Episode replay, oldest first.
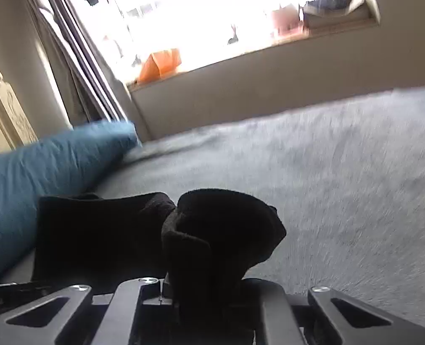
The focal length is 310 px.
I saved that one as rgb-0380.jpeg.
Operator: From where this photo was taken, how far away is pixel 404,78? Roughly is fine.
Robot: Depth: 1239 millimetres.
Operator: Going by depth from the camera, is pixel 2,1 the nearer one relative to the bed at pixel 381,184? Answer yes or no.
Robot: no
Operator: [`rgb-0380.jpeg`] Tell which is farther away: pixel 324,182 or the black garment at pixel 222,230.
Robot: I think pixel 324,182.
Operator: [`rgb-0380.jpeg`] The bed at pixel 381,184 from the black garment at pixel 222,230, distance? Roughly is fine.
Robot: 386 millimetres or so.
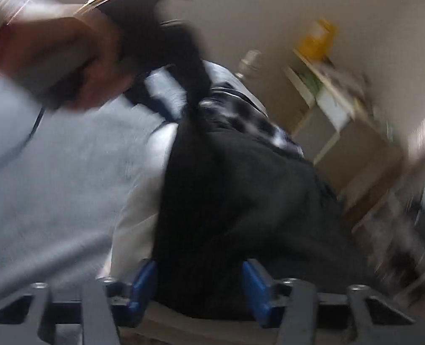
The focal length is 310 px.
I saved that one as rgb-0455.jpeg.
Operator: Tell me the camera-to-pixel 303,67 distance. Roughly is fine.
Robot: Around 1814 millimetres.
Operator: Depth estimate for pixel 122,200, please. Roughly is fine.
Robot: Approximately 437 millimetres.
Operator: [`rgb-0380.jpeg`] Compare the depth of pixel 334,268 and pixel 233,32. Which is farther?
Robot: That would be pixel 233,32.
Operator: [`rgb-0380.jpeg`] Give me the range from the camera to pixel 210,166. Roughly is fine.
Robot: The depth is 678 millimetres.
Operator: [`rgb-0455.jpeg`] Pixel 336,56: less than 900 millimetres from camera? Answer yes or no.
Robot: no
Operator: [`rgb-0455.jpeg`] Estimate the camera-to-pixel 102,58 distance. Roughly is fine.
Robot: I'd say 196 millimetres.
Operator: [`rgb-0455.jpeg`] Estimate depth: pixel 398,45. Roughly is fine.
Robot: I'd estimate 1580 millimetres.
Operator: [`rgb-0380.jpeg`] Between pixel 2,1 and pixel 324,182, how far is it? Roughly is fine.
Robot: roughly 1816 millimetres
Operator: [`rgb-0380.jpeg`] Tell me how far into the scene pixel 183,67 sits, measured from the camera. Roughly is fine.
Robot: 1680 millimetres.
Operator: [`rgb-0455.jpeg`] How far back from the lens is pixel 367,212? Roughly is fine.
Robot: Somewhere near 1434 millimetres.
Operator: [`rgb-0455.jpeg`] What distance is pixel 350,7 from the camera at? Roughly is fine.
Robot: Estimated at 1614 millimetres.
